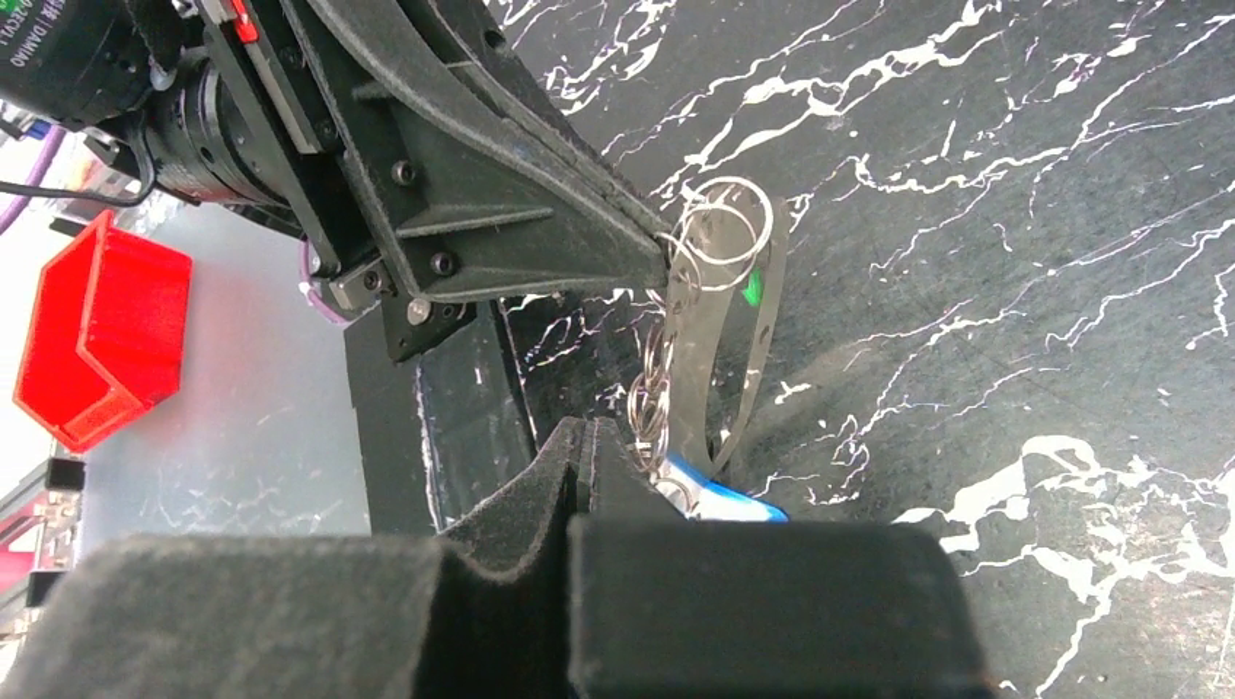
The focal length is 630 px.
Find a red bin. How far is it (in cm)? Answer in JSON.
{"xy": [105, 342], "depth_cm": 50.5}
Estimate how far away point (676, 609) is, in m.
0.031
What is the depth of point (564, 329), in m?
0.346
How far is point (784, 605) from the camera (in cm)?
3.1
